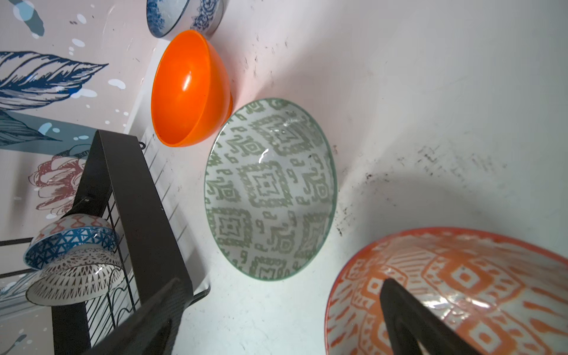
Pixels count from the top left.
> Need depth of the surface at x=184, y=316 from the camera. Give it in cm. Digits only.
27.7
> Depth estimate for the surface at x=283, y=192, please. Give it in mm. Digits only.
187
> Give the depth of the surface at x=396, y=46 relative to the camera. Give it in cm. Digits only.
14.7
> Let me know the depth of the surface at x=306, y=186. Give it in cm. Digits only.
17.1
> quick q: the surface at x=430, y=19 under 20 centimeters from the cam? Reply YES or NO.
YES
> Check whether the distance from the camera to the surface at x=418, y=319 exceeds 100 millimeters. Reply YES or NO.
NO
